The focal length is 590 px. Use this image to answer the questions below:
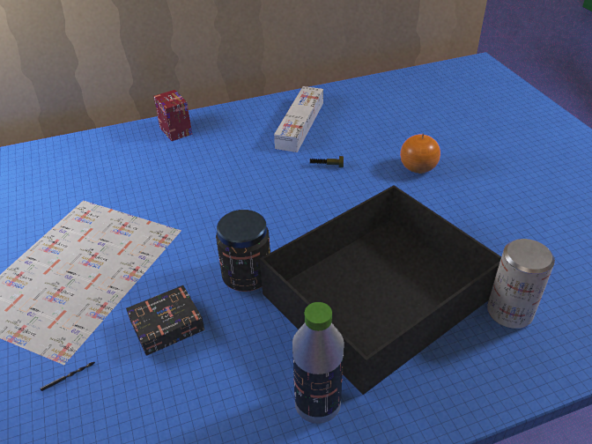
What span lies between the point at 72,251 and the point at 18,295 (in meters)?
0.110

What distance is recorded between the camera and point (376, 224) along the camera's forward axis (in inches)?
39.22

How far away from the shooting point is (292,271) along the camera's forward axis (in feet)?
2.995

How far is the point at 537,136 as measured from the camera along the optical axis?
3.961ft

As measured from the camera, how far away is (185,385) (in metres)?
0.785

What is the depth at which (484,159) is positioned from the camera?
3.776 feet

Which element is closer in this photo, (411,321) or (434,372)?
(434,372)

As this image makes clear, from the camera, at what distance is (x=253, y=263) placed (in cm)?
86.4

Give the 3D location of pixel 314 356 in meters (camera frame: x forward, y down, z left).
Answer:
(0.653, 0.149, -0.021)

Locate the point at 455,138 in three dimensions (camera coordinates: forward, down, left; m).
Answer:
(1.208, -0.172, -0.330)

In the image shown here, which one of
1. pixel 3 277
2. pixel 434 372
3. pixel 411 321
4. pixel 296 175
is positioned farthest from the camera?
pixel 296 175

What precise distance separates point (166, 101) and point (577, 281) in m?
0.822

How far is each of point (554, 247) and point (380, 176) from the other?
0.333 meters

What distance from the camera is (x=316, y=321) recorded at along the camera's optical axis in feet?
2.077

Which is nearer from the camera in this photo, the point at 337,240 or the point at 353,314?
the point at 353,314

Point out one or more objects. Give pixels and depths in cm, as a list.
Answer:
- jar [242,248]: 84.5 cm
- box [299,119]: 120.8 cm

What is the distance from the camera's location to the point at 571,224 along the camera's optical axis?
100.5cm

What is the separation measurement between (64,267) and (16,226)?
15.2 cm
